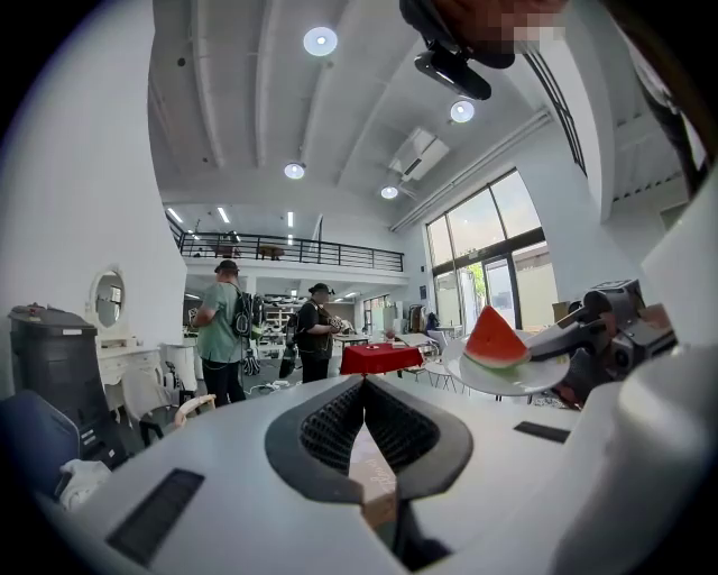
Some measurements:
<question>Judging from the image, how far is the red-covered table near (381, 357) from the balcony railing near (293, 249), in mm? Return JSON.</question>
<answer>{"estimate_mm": 4623}</answer>
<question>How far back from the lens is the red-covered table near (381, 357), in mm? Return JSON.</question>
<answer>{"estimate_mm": 1725}</answer>
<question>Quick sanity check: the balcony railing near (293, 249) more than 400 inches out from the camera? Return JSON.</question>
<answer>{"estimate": false}</answer>
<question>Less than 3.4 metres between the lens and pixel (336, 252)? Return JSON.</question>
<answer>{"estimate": false}</answer>
